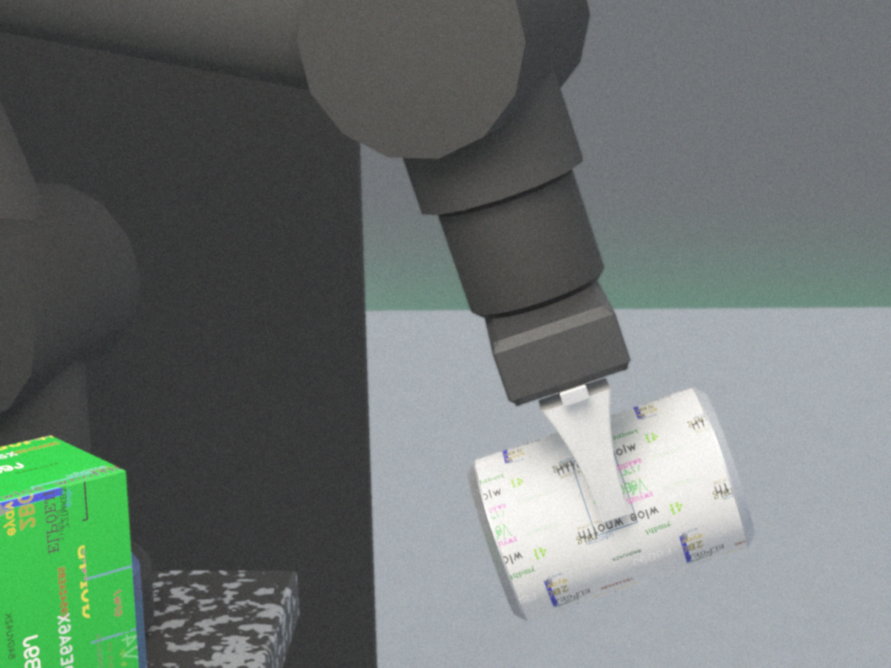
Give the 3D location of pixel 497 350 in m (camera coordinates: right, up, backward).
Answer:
(0.021, -0.007, -0.785)

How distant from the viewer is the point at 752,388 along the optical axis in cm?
464.9

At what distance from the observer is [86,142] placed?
129.5 centimetres

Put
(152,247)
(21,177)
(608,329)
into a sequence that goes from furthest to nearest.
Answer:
(152,247) > (21,177) > (608,329)

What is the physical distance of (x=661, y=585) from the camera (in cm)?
348.7

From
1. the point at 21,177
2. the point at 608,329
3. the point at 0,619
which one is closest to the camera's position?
the point at 0,619

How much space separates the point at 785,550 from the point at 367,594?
7.822ft

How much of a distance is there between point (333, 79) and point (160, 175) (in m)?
0.531

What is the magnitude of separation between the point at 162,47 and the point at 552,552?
271mm

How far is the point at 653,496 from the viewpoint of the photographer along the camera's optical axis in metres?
0.828

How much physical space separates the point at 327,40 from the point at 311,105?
0.500 m

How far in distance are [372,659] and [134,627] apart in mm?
647

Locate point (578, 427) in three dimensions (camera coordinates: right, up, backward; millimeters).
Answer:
(54, -38, -800)

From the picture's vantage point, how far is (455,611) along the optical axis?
11.136 ft

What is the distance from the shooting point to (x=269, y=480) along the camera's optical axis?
1349 mm

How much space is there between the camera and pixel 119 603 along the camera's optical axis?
2.430ft

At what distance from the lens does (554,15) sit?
800mm

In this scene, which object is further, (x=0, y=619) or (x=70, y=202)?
(x=70, y=202)

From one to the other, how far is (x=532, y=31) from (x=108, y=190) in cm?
59.3

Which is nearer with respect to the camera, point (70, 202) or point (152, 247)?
point (70, 202)

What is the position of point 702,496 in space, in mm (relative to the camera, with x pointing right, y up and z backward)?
(108, -69, -827)

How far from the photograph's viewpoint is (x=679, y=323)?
5.247 meters
